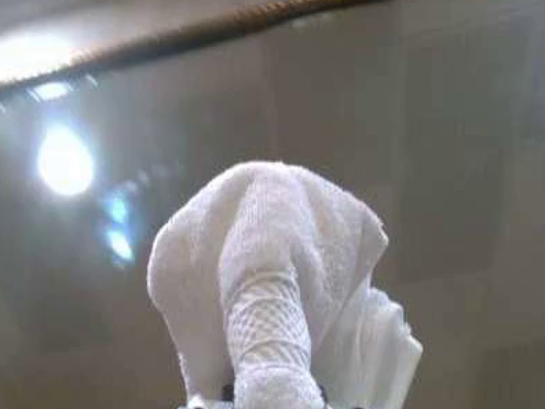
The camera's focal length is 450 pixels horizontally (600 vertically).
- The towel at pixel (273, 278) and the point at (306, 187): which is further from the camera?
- The point at (306, 187).
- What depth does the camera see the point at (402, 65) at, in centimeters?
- I'd say 105.2 cm.
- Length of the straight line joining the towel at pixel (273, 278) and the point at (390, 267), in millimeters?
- ~1183 mm
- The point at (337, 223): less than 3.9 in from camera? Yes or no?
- No
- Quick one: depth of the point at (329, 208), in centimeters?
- It's 21.2 cm away.
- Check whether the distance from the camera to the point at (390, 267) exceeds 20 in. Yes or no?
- Yes
